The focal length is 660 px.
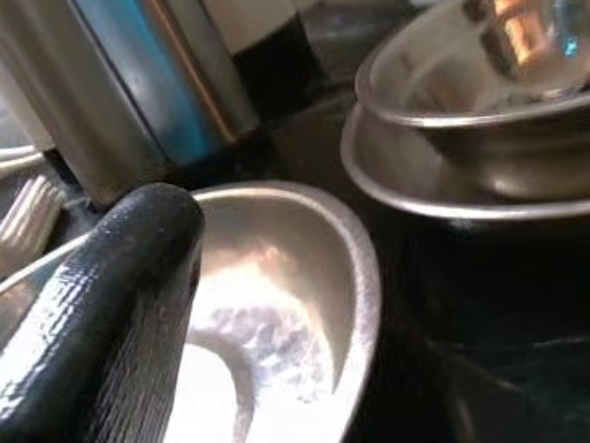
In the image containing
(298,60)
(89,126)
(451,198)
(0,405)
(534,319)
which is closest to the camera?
(0,405)

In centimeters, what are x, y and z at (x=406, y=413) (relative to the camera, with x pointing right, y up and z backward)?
(2.7, -4.7, -15.9)

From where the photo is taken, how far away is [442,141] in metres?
0.187

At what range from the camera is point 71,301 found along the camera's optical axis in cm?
6.8

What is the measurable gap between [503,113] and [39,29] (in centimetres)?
24.9

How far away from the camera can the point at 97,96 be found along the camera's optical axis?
33.8cm

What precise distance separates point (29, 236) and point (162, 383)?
1.033 feet

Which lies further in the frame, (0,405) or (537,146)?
(537,146)

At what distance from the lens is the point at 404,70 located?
23.7 centimetres

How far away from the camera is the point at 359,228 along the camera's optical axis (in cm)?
17.6

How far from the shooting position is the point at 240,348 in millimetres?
205

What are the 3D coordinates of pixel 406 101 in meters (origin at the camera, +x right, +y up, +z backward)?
(0.040, 0.043, -0.229)

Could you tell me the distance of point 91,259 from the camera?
0.246 ft

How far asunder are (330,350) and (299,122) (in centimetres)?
21.5

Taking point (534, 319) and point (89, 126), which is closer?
point (534, 319)

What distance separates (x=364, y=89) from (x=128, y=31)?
0.162m

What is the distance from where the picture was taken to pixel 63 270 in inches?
2.94

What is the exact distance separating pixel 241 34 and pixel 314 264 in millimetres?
277

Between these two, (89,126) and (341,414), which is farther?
(89,126)

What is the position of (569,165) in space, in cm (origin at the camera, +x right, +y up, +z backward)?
(7.3, 1.5, -17.0)

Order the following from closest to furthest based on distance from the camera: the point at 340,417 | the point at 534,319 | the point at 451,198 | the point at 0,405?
the point at 0,405, the point at 340,417, the point at 534,319, the point at 451,198

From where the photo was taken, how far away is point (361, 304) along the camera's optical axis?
153mm
